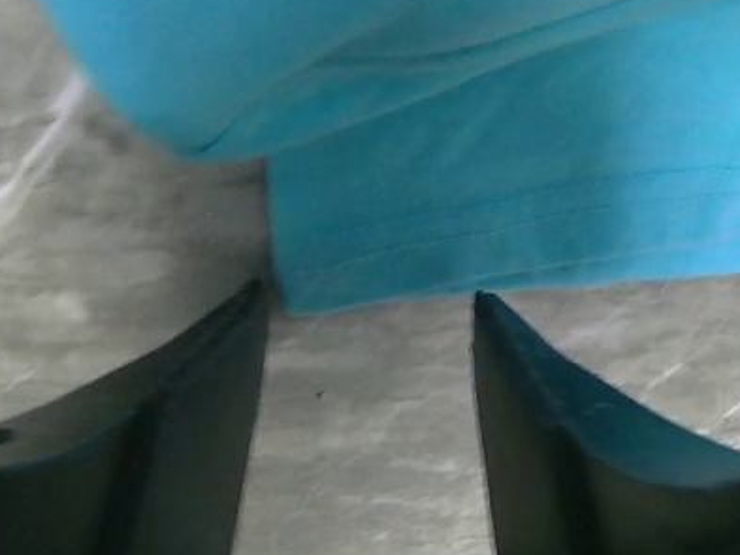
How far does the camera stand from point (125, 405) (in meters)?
0.089

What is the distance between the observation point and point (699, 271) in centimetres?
16.8

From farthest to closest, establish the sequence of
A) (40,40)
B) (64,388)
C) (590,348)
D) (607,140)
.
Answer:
(590,348), (64,388), (607,140), (40,40)

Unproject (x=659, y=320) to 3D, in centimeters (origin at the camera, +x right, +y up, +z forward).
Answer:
(7.2, -1.1, 18.1)

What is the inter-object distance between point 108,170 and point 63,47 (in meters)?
0.023

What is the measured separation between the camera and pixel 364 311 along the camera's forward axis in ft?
0.525

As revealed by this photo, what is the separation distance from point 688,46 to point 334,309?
0.085 meters

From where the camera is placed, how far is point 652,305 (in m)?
0.177

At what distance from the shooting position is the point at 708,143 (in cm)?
14.4

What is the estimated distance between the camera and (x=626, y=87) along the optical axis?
0.428 feet

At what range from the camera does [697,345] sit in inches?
7.53

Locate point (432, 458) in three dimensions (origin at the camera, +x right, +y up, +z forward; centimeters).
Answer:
(1.7, -4.9, 20.5)

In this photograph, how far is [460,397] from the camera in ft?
0.618

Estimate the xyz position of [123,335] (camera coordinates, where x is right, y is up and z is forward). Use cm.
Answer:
(-5.0, -1.2, 15.3)

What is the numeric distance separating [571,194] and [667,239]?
30mm

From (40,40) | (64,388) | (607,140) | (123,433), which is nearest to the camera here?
(123,433)

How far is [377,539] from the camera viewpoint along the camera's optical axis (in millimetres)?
230

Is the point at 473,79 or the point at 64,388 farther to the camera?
the point at 64,388

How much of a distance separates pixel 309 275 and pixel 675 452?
3.44 inches

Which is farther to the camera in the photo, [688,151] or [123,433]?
[688,151]

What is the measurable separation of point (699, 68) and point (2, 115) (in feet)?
0.393

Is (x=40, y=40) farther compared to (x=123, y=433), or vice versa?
(x=40, y=40)

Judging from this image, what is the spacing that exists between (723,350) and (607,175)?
0.081m
